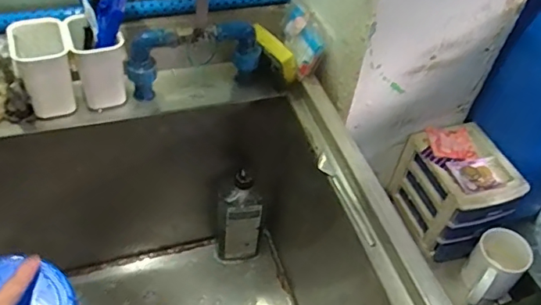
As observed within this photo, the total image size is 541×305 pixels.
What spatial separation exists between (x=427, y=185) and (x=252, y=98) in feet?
1.102

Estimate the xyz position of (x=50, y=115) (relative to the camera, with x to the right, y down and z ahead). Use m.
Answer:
(-0.326, -0.055, 0.746)

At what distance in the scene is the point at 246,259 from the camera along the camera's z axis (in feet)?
3.465

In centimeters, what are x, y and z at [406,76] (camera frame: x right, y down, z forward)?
(20.8, -11.6, 76.5)

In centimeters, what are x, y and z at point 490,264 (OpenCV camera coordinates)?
(34.9, 17.8, 79.8)

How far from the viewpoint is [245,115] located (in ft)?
2.806

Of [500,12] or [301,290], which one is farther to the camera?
[301,290]

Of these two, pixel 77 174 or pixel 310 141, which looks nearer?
pixel 310 141

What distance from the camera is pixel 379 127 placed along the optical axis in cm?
84.6

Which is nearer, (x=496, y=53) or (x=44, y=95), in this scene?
(x=44, y=95)

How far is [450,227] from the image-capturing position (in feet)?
2.721

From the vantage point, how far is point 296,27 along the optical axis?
32.20 inches

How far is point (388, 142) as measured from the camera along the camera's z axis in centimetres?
88.4

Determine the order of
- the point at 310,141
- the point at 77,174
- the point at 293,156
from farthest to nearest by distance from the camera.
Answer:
the point at 293,156 > the point at 77,174 > the point at 310,141

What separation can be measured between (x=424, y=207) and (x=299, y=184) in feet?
0.794

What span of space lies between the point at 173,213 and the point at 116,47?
1.357ft

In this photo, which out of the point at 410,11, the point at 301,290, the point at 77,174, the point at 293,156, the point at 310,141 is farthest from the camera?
the point at 301,290

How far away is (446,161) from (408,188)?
0.349 ft

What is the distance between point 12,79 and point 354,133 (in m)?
0.528

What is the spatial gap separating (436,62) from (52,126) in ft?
1.930

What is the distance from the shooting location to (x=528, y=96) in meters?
0.798

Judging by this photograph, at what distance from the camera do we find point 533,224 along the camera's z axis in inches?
37.74

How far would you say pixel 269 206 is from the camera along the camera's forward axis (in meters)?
1.041
